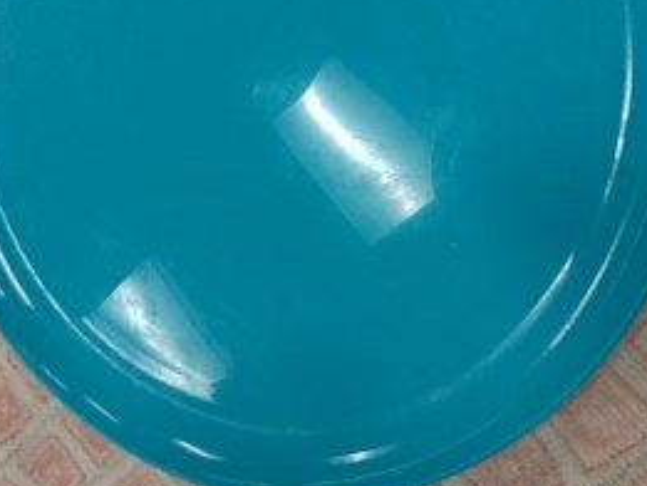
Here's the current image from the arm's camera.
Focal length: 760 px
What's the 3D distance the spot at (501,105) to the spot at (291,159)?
About 4.4 centimetres.
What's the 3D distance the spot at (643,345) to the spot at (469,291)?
About 3.1 centimetres.
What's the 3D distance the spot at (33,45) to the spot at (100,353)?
About 7.3 centimetres.
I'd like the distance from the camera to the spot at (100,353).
About 18.5 centimetres.
